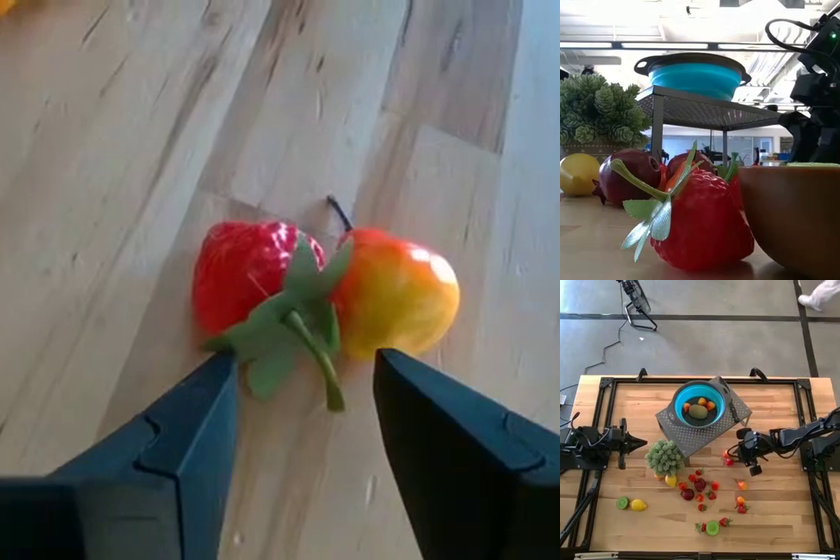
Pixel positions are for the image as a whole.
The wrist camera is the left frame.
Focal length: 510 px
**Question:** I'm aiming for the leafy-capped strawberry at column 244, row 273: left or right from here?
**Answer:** Easy: left.

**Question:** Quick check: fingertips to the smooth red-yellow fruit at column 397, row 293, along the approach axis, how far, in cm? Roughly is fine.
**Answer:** 1 cm from the fingertips.

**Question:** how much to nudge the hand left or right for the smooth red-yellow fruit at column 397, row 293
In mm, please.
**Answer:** About 19 mm to the right, I think.

